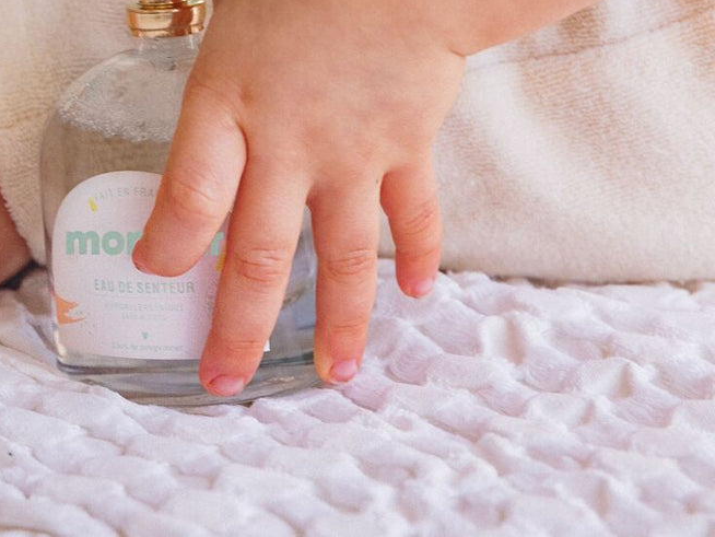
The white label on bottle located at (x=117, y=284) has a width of 4.4 cm.
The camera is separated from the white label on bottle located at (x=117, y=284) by 50.4 cm.
